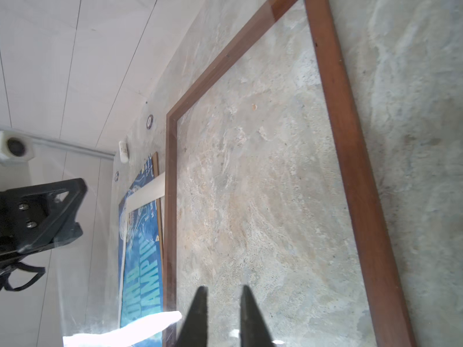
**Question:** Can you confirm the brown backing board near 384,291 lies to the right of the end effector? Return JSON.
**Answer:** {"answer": true}

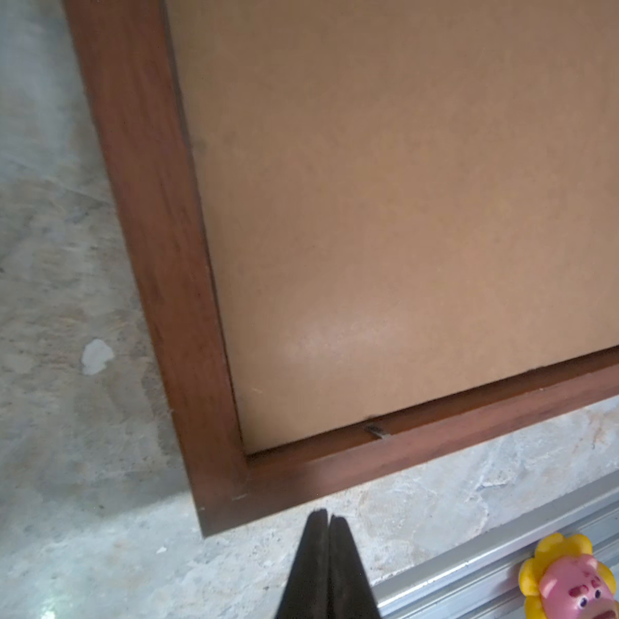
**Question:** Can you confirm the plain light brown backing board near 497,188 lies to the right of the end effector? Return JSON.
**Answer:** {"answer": true}

